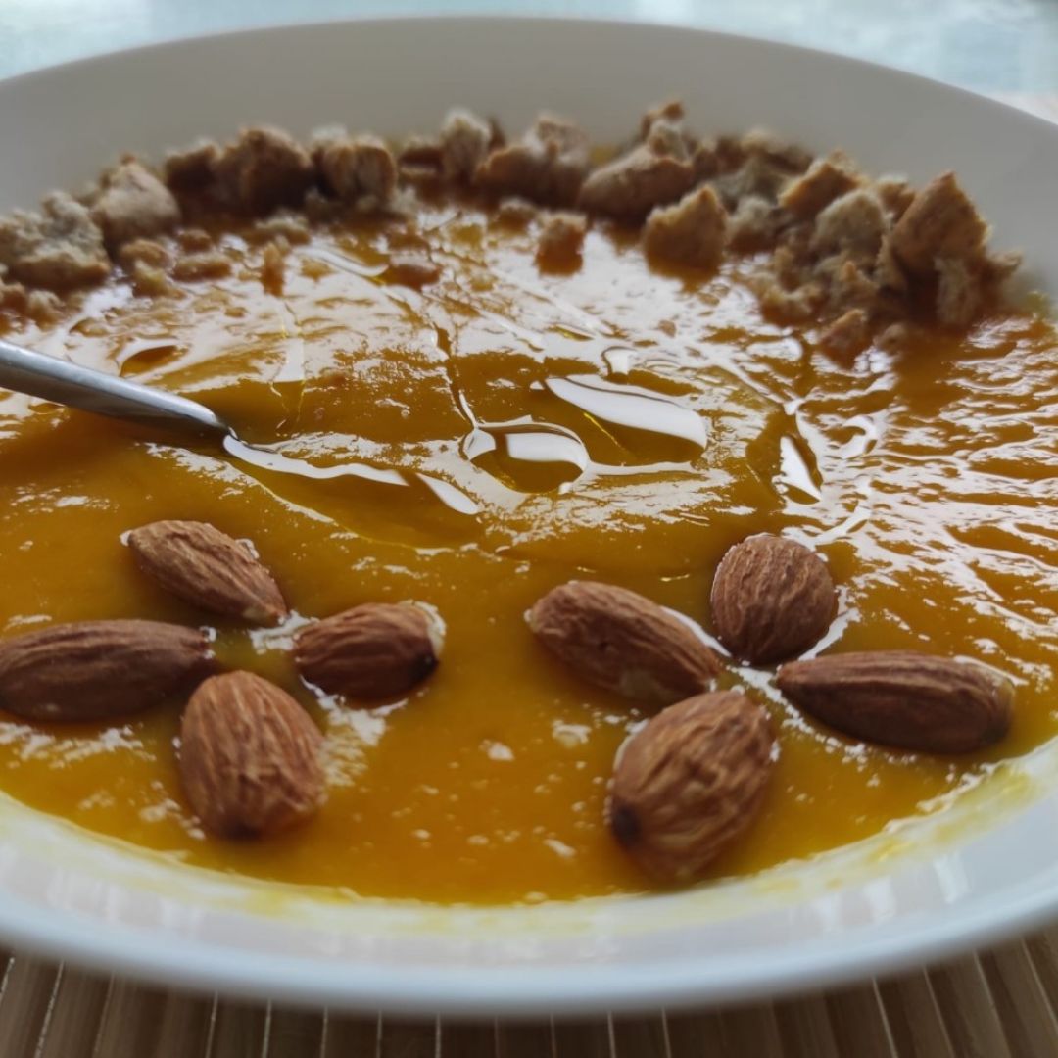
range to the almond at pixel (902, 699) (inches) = 6
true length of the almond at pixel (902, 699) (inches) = 1
